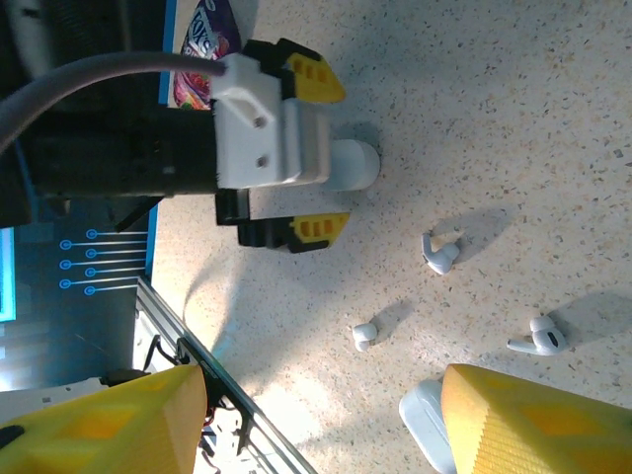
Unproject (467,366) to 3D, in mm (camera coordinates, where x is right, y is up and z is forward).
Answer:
(34, -28, 86)

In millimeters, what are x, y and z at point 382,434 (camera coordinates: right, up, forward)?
(54, -162, 321)

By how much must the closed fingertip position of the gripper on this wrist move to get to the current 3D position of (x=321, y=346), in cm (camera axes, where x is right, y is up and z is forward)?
(0.2, -6.7, 28.0)

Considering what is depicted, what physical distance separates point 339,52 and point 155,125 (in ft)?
0.650

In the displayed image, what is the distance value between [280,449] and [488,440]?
16.42 inches

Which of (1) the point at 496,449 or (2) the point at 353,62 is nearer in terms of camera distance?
(1) the point at 496,449

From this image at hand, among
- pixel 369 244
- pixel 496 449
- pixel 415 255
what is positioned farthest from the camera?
pixel 369 244

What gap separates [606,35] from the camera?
201 mm

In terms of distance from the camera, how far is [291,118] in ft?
0.621

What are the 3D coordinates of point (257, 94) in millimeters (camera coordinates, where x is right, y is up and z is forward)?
(-28, 69, 180)

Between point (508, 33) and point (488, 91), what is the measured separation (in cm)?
3.5

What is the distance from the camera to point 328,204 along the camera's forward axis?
0.359 meters

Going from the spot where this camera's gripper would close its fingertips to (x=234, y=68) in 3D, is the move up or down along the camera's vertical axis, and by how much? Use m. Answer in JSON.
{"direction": "up", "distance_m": 0.111}

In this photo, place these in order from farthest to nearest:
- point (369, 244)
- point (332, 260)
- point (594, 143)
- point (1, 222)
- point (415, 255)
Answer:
point (332, 260) → point (369, 244) → point (415, 255) → point (594, 143) → point (1, 222)

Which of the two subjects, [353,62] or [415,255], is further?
[353,62]

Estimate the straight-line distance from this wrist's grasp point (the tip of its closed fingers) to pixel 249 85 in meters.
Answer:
0.139

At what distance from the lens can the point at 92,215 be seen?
0.670 metres

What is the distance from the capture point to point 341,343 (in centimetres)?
35.4

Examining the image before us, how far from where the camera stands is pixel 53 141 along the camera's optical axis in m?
0.185

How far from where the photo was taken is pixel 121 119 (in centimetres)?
19.8

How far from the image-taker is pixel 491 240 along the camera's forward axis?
0.249m

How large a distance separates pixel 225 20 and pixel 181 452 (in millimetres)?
493

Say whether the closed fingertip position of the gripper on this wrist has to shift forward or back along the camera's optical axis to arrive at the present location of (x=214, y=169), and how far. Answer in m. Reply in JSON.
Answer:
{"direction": "forward", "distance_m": 0.136}

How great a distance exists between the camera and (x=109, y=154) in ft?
0.652

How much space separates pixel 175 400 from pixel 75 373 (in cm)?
81.8

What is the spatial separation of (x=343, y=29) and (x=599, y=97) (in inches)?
8.46

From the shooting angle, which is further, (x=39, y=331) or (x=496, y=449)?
(x=39, y=331)
